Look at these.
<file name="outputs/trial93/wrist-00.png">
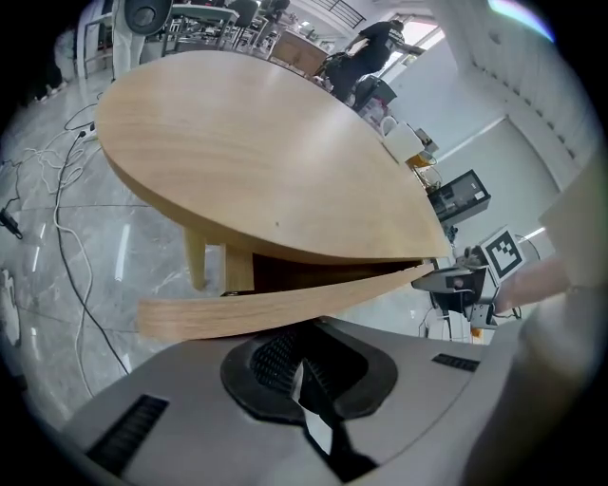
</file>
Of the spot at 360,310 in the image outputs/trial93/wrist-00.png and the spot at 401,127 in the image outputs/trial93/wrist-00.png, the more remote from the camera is the spot at 360,310 in the image outputs/trial93/wrist-00.png.
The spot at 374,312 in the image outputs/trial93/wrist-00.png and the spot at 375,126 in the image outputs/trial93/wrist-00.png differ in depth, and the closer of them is the spot at 374,312 in the image outputs/trial93/wrist-00.png.
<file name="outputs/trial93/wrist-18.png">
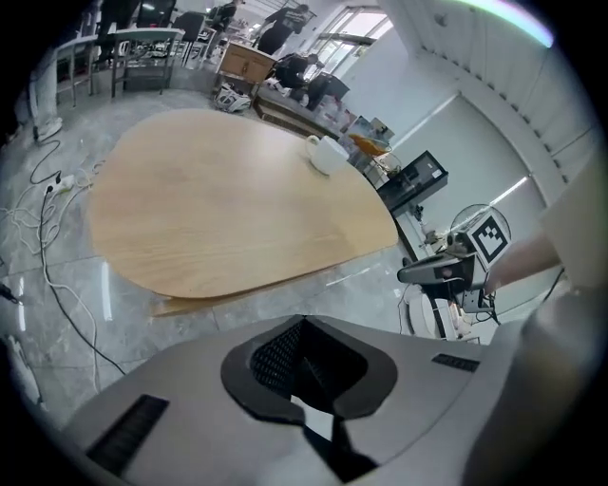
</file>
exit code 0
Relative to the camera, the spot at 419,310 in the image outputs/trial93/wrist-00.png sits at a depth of 43.0 inches.
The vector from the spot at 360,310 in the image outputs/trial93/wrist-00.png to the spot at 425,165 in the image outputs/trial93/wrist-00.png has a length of 83.2 inches.
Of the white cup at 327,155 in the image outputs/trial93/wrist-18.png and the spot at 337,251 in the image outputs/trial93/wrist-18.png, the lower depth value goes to the spot at 337,251 in the image outputs/trial93/wrist-18.png.
